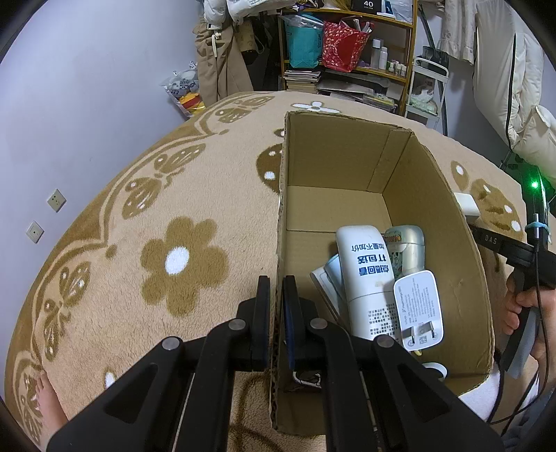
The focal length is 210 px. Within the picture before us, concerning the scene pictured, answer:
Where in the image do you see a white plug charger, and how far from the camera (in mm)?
[419,306], 104 mm

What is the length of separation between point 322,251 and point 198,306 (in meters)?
0.137

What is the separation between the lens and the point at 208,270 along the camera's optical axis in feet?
0.692

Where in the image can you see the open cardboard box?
(282,209)

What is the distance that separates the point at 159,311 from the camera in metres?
0.185

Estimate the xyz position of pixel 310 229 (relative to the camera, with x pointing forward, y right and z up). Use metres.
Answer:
(0.234, 0.039, -0.003)

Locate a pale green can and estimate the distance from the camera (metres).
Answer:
(405, 250), 0.166 metres

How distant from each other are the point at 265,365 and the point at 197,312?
143 millimetres

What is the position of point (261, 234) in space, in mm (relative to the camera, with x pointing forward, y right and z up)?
(233, -15, -8)

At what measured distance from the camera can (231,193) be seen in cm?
27.4

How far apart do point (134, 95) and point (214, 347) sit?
124.1 cm

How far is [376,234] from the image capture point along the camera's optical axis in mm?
163

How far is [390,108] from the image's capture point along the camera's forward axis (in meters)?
0.892

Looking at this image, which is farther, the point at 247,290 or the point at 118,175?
the point at 118,175

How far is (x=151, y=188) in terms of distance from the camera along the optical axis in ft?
1.007

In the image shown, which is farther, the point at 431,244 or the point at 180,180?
the point at 180,180

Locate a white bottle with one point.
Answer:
(365, 275)

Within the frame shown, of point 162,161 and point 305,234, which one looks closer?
point 305,234

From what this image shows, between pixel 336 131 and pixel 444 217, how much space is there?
0.135 metres

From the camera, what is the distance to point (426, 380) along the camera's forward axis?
1.63 inches

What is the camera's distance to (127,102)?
2.508 ft
